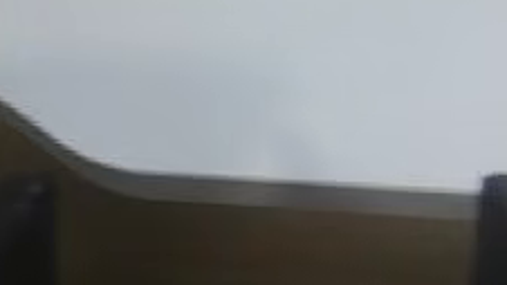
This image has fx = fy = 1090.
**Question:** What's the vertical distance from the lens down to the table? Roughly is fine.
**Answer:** 26 centimetres

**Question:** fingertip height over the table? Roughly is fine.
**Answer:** 15 centimetres

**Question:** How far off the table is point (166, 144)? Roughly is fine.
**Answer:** 0 centimetres

